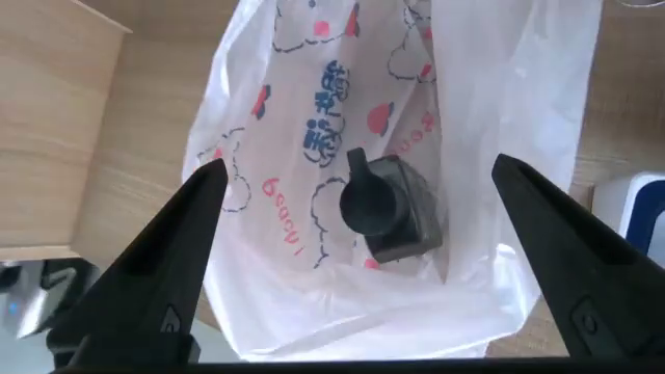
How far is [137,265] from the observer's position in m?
0.076

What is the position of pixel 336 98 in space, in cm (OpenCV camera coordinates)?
(0.4, -7.6, 29.7)

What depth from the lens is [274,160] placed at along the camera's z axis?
0.272 m

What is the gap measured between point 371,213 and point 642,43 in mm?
234

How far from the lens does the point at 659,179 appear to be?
0.181 meters

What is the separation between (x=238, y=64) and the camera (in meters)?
0.235

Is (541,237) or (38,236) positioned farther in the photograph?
(38,236)

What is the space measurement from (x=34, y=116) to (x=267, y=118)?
1.110ft

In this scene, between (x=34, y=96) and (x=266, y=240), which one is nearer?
(x=266, y=240)

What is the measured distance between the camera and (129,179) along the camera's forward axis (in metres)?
0.419

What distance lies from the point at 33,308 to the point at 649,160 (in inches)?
68.06

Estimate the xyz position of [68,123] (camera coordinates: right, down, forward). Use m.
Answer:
(-0.340, -0.080, 0.432)

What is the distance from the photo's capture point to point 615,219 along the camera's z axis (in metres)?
0.195

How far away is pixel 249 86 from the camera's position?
0.790 ft

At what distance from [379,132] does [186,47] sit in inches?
11.25

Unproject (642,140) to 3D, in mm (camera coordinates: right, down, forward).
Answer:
(204, -29, 219)

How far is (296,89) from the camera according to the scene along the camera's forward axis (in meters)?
0.274

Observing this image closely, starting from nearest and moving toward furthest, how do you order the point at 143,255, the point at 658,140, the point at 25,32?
1. the point at 143,255
2. the point at 658,140
3. the point at 25,32

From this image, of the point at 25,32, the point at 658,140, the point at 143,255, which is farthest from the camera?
the point at 25,32

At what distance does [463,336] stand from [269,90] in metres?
0.204

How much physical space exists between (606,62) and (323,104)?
0.208 m

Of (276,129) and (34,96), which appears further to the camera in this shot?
(34,96)

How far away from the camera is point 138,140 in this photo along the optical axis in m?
0.424
